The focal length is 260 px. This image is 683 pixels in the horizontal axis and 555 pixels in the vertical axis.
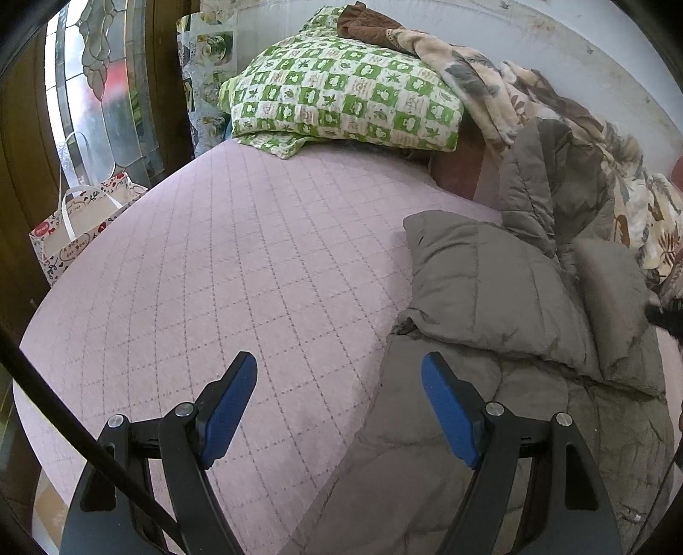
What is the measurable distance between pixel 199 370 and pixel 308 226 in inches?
8.81

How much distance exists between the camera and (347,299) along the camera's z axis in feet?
0.865

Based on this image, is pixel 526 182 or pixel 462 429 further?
pixel 526 182

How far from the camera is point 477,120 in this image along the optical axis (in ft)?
1.178

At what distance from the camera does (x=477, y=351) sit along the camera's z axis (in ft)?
0.631

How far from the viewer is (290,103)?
0.418 metres

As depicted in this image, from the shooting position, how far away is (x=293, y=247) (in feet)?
1.017

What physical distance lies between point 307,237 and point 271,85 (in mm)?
380

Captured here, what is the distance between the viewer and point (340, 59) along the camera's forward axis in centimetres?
36.3

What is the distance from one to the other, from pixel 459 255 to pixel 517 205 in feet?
0.600

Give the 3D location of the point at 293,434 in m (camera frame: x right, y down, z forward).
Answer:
(-0.035, 0.110, 0.170)

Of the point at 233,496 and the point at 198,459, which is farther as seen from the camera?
the point at 233,496

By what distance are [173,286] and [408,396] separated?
0.262 m

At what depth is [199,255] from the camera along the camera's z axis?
290 millimetres

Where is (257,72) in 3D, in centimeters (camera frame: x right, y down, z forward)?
(-18.3, -47.2, 41.9)

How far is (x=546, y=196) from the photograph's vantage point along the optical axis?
11.43 inches

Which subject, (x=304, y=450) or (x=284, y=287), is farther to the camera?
(x=284, y=287)

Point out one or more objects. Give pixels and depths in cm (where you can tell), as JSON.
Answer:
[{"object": "floral blanket", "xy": [504, 98], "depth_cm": 34.9}, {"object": "patterned paper gift bag", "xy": [77, 231]}, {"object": "pink quilted mattress cover", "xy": [222, 273], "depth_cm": 27.3}, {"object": "stained-glass door panel", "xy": [98, 73]}, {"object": "grey puffer coat", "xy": [491, 295], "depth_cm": 20.6}, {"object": "green-and-white checked pillow", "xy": [342, 103], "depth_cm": 38.8}]
